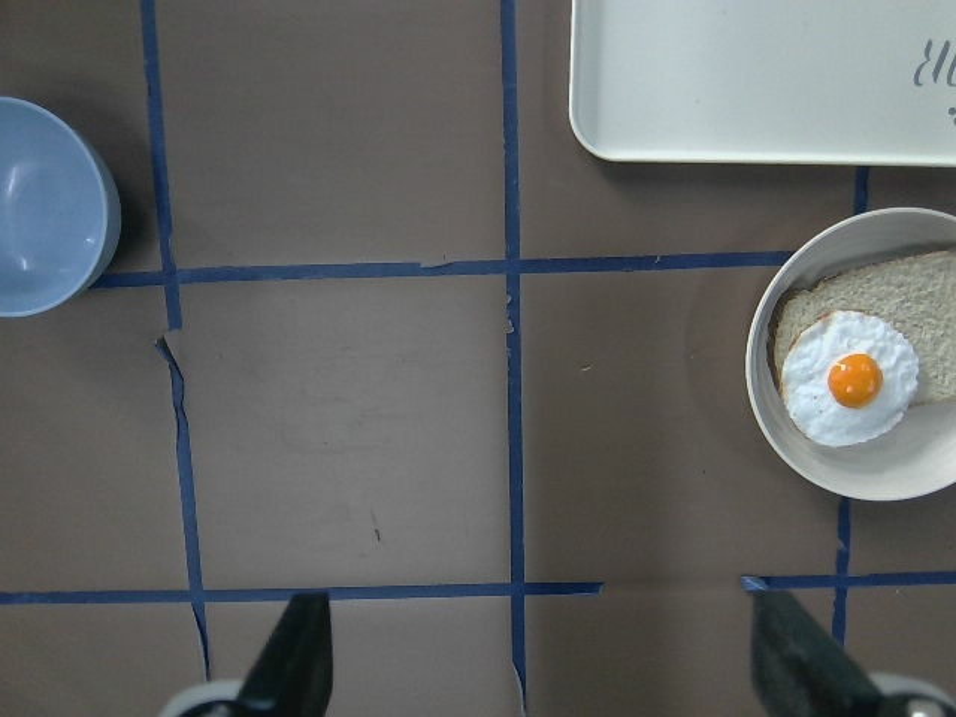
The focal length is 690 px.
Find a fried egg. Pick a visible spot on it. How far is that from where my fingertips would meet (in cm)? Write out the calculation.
Where the fingertips would meet: pixel (535, 609), depth ≈ 16.0 cm
Fried egg: pixel (852, 366), depth ≈ 45.8 cm
Forward = object depth - fingertip depth = 45.8 - 16.0 = 29.8 cm
Right of the fingertips ≈ 23.2 cm
Down from the fingertips ≈ -5.4 cm
Distance = √(forward² + right² + down²) = √(29.8² + 23.2² + (-5.4)²) = 38.2 cm
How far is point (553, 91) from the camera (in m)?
0.467
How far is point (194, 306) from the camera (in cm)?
49.0
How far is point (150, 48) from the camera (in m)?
0.466
